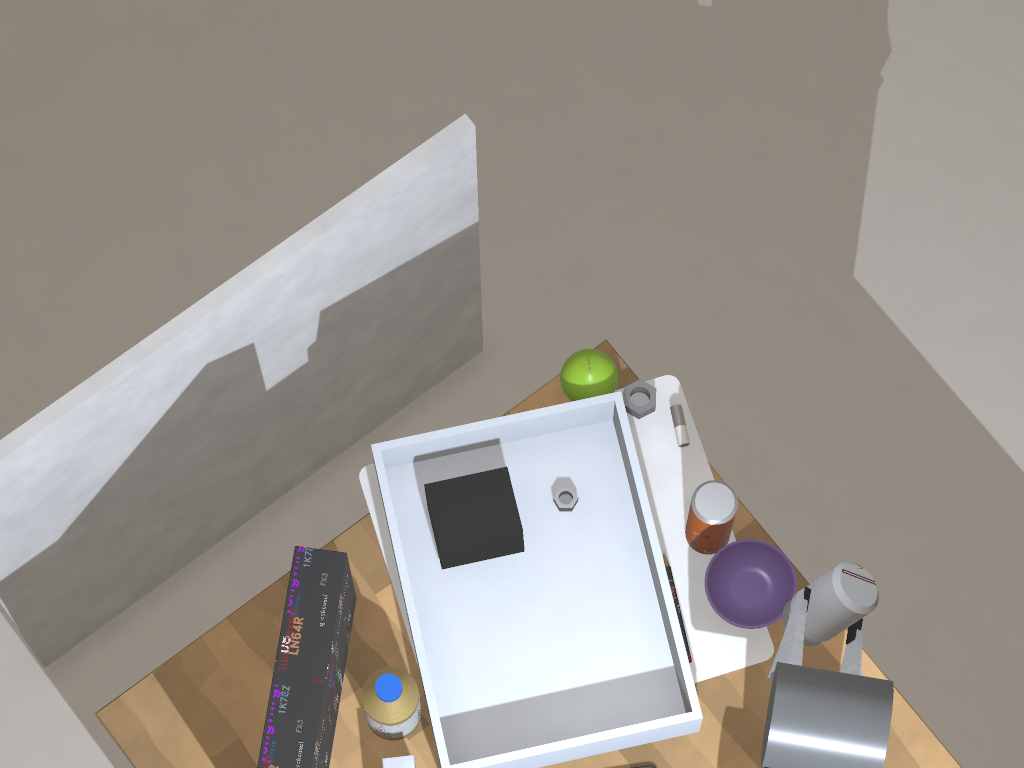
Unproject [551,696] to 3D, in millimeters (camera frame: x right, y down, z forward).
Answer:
(46, 362, 3254)

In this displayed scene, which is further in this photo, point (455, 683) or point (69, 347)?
point (69, 347)

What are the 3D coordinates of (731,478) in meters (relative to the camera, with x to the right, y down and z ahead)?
(0.315, 0.136, 4.032)

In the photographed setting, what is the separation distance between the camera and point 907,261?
13.583 ft

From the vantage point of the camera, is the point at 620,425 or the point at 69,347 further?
the point at 69,347

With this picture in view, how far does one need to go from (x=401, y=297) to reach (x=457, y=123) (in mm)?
387

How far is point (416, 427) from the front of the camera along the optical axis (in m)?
4.058

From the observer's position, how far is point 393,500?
3.332 m

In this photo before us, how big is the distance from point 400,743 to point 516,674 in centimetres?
15.6

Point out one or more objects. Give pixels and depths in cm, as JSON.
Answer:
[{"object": "battery", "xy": [679, 425], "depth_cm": 335.0}, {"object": "bowl", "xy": [750, 583], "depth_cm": 329.7}]

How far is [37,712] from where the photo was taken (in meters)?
3.922

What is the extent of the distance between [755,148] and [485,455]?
1.035m

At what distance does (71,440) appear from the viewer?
130.21 inches

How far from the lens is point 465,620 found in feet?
10.774

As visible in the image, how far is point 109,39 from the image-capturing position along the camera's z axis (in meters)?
4.261

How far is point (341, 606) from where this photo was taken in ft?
10.260

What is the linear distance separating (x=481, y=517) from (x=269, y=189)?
107.8cm
